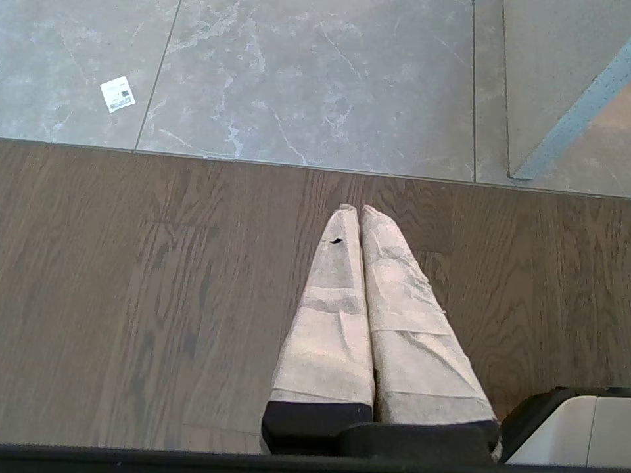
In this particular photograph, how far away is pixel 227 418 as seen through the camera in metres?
0.637

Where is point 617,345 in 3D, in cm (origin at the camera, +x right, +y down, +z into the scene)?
(47.9, 17.4, 66.7)

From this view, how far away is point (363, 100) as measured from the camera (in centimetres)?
83.3

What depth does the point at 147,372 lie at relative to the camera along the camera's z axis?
2.168ft

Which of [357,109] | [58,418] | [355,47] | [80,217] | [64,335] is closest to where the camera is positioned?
[58,418]

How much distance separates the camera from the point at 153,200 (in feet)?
2.498

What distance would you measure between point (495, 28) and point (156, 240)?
2.633 ft

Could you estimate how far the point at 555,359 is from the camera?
0.661 meters

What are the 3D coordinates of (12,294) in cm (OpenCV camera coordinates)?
(-50.6, 9.7, 70.7)

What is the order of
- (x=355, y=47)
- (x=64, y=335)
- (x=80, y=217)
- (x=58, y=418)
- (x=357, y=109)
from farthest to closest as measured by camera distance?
(x=355, y=47) > (x=357, y=109) > (x=80, y=217) > (x=64, y=335) > (x=58, y=418)

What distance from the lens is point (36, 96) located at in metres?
0.843

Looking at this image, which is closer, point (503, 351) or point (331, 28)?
point (503, 351)

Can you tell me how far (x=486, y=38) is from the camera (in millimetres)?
882

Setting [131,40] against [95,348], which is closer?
[95,348]

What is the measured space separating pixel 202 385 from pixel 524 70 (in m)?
0.759

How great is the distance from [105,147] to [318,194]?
41.1cm

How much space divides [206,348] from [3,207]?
457 mm

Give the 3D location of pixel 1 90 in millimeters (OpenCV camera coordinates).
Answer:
(-626, -290, 849)

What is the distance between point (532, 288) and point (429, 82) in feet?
1.436

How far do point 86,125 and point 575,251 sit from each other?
920 millimetres

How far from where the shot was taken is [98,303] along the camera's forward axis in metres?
0.699

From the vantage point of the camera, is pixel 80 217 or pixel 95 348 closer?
pixel 95 348

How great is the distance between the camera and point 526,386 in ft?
2.127
